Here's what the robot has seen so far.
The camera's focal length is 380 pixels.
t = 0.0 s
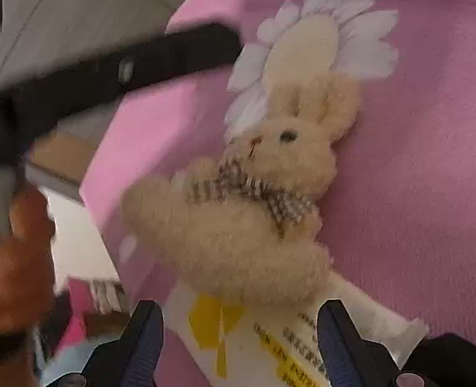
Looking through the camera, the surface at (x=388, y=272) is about 107 mm away.
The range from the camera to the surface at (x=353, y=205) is 127 mm.
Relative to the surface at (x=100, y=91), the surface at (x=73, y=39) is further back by 1126 mm.
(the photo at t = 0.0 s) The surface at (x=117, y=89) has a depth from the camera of 91 mm.
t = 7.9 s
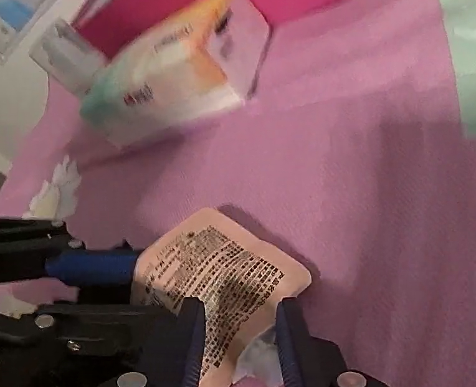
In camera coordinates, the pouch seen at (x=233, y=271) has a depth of 114 mm.
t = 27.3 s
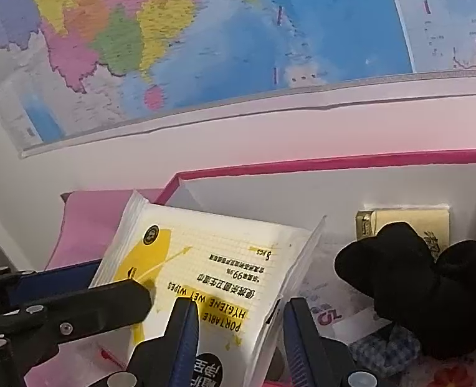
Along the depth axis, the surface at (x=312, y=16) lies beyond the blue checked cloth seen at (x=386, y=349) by 71 mm.
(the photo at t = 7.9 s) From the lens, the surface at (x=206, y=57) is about 208 mm away.
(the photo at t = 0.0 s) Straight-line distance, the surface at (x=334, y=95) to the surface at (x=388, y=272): 75 mm.
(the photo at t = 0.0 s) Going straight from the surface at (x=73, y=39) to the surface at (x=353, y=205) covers 1379 mm.
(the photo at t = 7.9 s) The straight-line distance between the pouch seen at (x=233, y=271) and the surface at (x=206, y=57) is 139 mm.
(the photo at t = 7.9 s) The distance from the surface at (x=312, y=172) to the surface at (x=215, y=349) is 92 mm.
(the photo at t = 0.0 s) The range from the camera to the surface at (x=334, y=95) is 148 mm.
